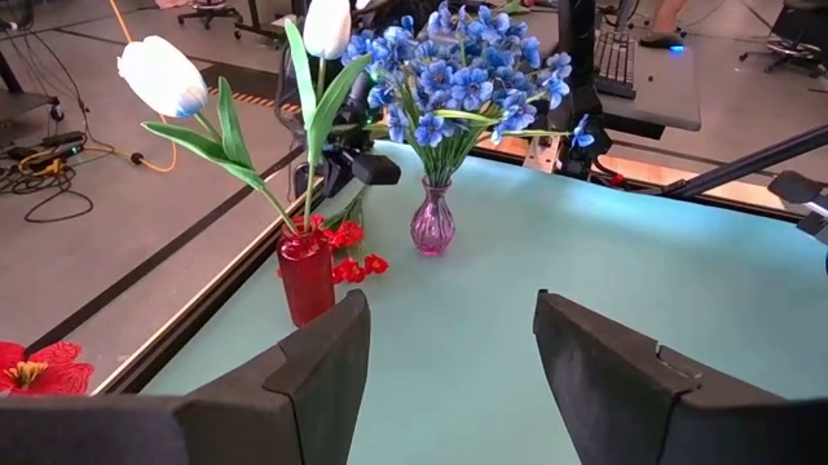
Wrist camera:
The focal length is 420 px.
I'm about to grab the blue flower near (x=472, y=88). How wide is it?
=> Approximately 3.6 cm.
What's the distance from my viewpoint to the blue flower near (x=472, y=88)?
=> Approximately 37.7 cm.
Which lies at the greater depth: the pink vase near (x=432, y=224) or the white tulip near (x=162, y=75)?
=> Looks like the pink vase.
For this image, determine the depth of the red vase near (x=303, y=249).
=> Depth: 41.4 cm.
